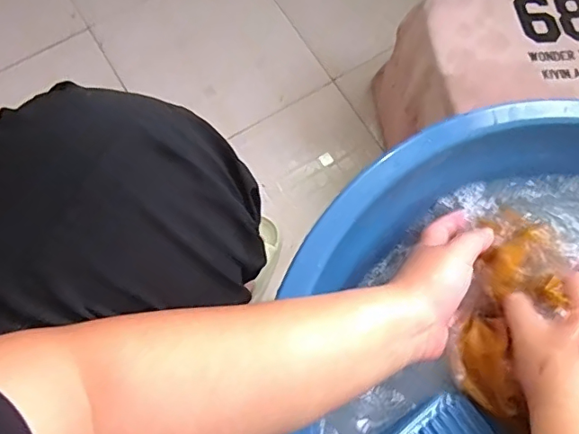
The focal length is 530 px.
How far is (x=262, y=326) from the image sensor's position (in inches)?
12.11

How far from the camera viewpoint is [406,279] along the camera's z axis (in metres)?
0.350

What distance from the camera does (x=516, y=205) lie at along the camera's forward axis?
0.457 metres

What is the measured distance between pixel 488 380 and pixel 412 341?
3.86 inches

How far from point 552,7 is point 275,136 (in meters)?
0.439

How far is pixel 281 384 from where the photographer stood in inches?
11.73

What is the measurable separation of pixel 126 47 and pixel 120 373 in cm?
75.7

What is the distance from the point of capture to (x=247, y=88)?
0.876m

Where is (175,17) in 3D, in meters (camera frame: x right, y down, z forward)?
(-0.194, -0.343, 0.911)

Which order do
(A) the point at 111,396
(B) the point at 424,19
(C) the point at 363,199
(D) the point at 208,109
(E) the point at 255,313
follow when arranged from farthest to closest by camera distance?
(D) the point at 208,109
(B) the point at 424,19
(C) the point at 363,199
(E) the point at 255,313
(A) the point at 111,396

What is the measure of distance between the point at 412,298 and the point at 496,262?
0.407 ft

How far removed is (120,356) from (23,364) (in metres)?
0.042

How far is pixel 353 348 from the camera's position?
0.317 metres

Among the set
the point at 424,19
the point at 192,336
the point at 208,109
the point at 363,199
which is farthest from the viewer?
the point at 208,109

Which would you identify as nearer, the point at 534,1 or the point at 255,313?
the point at 255,313

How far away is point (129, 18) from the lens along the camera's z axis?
0.919m

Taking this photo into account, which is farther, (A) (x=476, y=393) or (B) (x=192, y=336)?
(A) (x=476, y=393)

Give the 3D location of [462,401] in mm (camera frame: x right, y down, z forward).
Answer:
(138, 147, 414)

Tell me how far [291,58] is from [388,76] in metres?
0.187

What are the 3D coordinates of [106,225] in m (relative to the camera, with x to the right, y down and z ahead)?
(-0.102, 0.004, 0.300)

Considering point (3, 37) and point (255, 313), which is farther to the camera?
point (3, 37)

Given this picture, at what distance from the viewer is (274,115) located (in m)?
0.869

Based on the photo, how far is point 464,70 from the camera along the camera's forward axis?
2.024 feet
